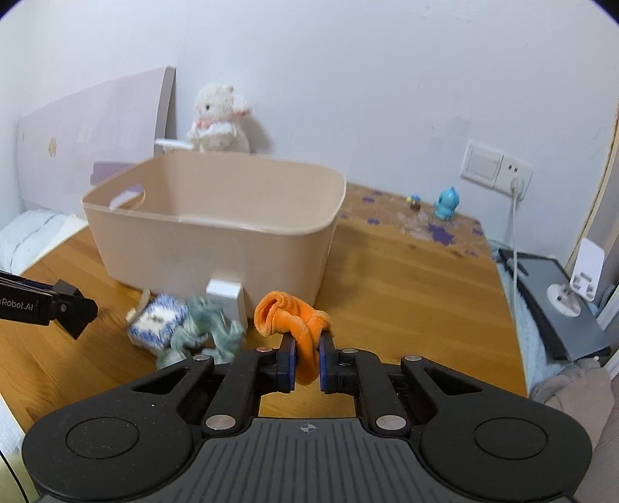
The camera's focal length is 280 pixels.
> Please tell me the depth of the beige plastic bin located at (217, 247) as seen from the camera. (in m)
approx. 0.237 m
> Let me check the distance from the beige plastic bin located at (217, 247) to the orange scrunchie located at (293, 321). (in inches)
approx. 5.3 in
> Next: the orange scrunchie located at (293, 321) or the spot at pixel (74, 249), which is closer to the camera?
the orange scrunchie located at (293, 321)
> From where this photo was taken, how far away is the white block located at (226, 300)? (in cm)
approx. 25.0 cm
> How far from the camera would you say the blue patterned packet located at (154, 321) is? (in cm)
approx. 25.9 cm
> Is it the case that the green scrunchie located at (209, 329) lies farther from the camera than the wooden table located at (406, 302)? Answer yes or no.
no
